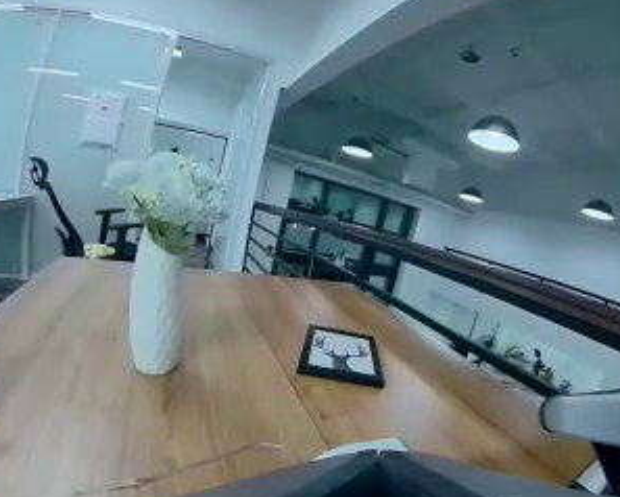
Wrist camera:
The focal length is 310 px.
The real-world distance between point 468,107 and point 531,293 is approximately 4.3 m.
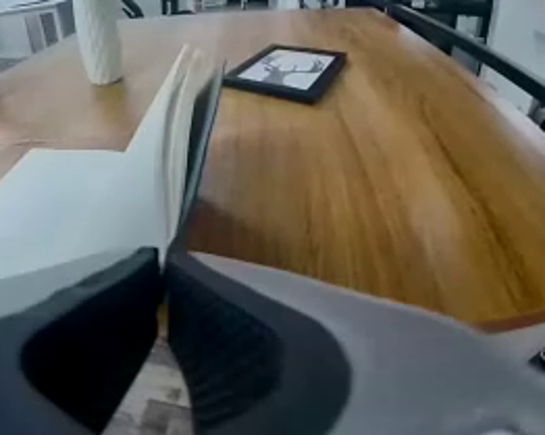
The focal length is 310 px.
The real-world distance between point 442,186 and point 421,46 is approximately 0.5 m.
